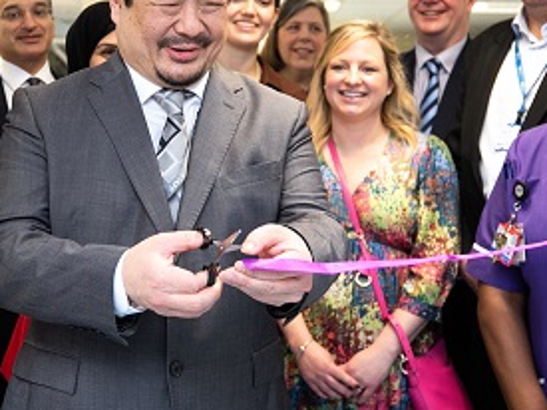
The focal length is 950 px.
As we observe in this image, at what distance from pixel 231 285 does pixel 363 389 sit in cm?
87

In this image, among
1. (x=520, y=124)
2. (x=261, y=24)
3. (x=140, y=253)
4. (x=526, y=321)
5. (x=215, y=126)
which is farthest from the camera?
(x=261, y=24)

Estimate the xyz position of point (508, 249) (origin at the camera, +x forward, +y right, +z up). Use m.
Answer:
(1.85, 0.45, -0.09)

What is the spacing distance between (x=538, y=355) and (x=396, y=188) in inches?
23.5

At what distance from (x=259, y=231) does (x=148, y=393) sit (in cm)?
34

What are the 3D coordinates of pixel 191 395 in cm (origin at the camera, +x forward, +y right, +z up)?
(156, -13, -31)

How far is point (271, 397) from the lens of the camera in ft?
5.55

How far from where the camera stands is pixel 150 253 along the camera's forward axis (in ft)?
4.41

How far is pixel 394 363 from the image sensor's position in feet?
7.80

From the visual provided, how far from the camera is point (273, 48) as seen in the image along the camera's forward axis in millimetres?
3668

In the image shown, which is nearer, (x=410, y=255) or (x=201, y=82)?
(x=201, y=82)

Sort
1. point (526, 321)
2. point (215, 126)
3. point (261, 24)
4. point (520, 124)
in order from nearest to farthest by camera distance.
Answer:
1. point (215, 126)
2. point (526, 321)
3. point (520, 124)
4. point (261, 24)

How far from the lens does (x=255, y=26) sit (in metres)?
3.14

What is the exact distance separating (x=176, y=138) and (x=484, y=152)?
1213 millimetres

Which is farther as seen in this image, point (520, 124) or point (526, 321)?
point (520, 124)

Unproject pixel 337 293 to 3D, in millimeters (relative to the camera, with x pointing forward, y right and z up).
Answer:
(2390, 159, -221)

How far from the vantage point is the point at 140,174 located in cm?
154

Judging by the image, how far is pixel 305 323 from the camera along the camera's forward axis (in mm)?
2401

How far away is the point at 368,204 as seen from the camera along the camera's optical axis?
2.41m

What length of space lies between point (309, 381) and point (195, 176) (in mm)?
920

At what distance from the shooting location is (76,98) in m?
1.61

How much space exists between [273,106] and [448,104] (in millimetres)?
1450
